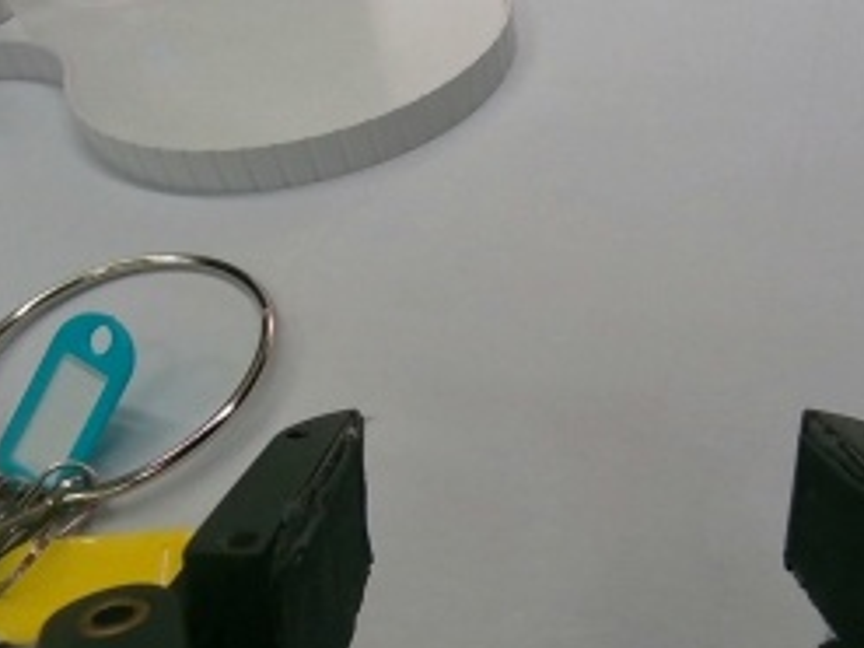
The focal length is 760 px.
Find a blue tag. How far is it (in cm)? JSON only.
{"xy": [64, 411], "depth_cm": 17.8}
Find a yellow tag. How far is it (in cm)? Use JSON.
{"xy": [89, 565], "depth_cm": 15.9}
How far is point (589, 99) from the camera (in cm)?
26.5
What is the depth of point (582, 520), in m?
0.164
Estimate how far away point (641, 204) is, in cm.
22.7
